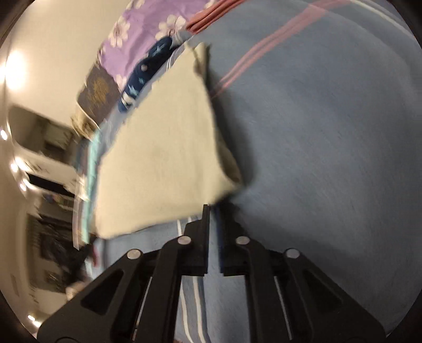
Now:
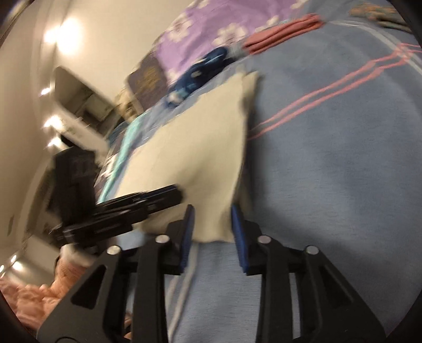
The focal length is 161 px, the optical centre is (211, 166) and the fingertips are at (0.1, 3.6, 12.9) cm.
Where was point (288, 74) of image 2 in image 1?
[234, 34]
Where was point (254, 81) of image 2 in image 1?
[203, 50]
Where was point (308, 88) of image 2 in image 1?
[257, 39]
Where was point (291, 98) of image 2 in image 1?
[242, 51]
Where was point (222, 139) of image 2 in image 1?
[184, 108]
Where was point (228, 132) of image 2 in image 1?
[188, 99]
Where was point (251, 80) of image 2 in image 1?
[200, 49]
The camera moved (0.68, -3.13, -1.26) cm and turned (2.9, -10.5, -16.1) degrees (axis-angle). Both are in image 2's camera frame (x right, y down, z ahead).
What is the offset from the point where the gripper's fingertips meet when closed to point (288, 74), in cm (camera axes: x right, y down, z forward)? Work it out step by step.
Match in image 1: (234, 34)
Lens distortion: too large to triangulate
Depth ≈ 18.8 cm
Right of the camera ≈ 11.3 cm
Down from the camera ≈ -13.5 cm
Offset = (right, down, depth) - fingertips = (11.3, -13.5, 18.8) - (0.1, 3.6, 12.9) = (11.2, -17.1, 5.9) cm
Is that point where the fingertips would close? no
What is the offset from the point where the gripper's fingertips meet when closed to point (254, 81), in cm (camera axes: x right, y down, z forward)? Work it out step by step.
Match in image 1: (203, 50)
Lens distortion: too large to triangulate
Depth ≈ 23.3 cm
Right of the camera ≈ 7.1 cm
Down from the camera ≈ -13.9 cm
Offset = (right, down, depth) - fingertips = (7.1, -13.9, 23.3) - (0.1, 3.6, 12.9) = (7.0, -17.5, 10.4) cm
Is that point where the fingertips would close? no
